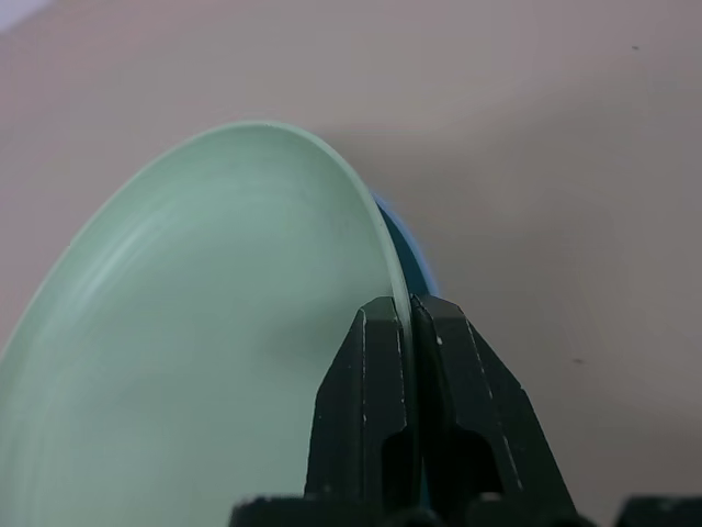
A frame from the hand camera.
the point at (126, 318) depth beyond the point at (256, 392): 61 millimeters
depth at the point at (67, 414): 181 millimeters
less depth (the point at (602, 303) vs the point at (514, 461)): the point at (514, 461)
depth of the point at (123, 242): 200 millimeters
depth to the point at (46, 278): 198 millimeters
